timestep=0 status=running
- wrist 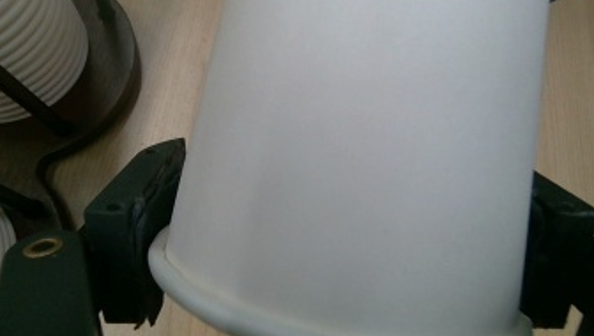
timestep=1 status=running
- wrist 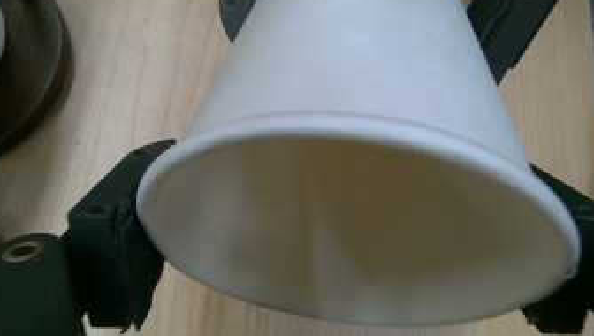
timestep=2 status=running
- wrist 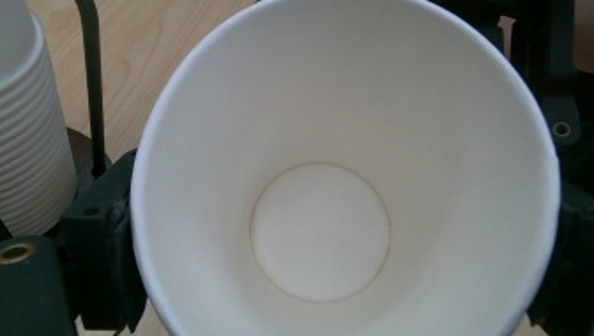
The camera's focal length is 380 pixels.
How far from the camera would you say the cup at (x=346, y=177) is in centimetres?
11.1 cm
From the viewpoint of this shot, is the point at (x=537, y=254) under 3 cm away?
no
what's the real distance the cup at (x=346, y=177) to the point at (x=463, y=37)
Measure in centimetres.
5.2 cm
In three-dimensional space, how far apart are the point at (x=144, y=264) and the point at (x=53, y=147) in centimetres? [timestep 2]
13.6 cm
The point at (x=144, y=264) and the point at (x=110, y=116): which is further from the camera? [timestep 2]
the point at (x=110, y=116)
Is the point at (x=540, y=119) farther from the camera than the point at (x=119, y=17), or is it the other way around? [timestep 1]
the point at (x=540, y=119)
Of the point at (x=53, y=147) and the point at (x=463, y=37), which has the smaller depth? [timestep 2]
the point at (x=463, y=37)
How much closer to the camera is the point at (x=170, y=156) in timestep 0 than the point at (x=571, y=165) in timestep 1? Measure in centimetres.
12.8 cm
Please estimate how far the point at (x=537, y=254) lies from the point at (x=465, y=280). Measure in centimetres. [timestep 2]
1.4 cm
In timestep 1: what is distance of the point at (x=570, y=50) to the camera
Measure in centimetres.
23.4 cm
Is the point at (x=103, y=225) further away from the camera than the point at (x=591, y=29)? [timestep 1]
no
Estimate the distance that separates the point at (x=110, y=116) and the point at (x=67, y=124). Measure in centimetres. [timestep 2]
2.7 cm
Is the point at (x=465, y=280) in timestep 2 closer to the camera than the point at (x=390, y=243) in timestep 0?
no
